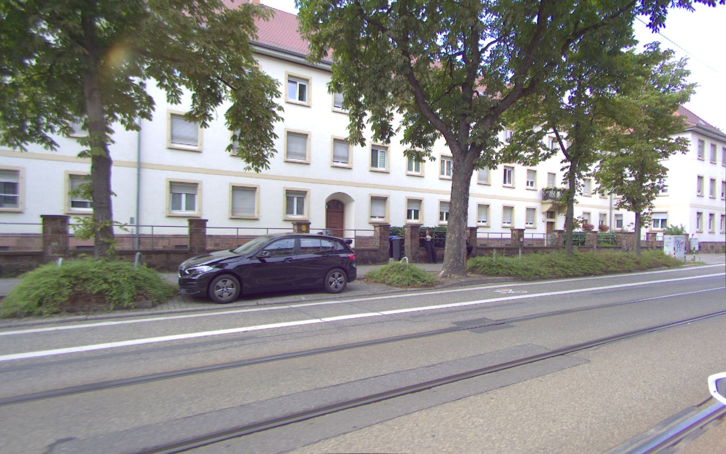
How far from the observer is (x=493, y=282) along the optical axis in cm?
1139

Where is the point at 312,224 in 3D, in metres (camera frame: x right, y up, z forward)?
(-2.93, 0.27, 20.66)

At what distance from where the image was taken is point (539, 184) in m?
30.8

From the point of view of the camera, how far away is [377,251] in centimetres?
1564

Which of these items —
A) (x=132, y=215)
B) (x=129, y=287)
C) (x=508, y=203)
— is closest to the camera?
(x=129, y=287)

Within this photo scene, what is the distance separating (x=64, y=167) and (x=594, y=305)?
62.0 feet

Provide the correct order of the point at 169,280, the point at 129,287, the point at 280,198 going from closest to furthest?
the point at 129,287
the point at 169,280
the point at 280,198

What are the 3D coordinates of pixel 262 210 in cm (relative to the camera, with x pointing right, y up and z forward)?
(-532, 97, 1920)

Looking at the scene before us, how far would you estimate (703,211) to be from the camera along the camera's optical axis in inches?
1312

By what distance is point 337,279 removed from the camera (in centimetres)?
947

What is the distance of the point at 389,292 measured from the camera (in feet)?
31.2

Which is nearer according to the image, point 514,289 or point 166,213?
point 514,289

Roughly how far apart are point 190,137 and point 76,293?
12119 mm

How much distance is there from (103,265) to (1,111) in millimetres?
3696

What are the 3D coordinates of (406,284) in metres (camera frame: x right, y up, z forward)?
(1.16, -1.49, 10.53)

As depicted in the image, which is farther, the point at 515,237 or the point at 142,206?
the point at 515,237

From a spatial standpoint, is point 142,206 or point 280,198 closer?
point 142,206

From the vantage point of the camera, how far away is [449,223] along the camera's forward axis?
12189mm

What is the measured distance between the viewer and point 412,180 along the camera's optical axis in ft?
79.2

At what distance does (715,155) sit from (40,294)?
158 ft

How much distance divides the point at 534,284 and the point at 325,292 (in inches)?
249

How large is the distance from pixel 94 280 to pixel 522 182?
95.2 feet

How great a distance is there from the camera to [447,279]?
11423 millimetres
